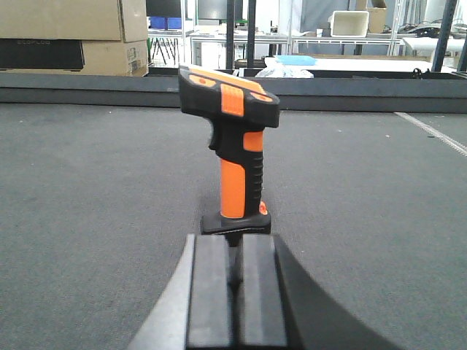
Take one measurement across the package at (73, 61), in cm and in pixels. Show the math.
True size: about 8.7 cm
Opposite edges: (73, 74), (74, 40)
Size in the image = sqrt((74 - 73)^2 + (74 - 40)^2) = 34 px
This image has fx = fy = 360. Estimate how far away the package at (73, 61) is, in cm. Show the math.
Distance = focal length * true size / size in the image = 360 * 8.7 / 34 = 92.1 cm
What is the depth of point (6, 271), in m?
0.350
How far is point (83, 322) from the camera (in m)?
0.293
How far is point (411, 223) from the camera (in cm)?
44.0
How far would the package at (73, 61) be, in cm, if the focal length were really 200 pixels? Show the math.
Distance = focal length * true size / size in the image = 200 * 8.7 / 34 = 51.2 cm
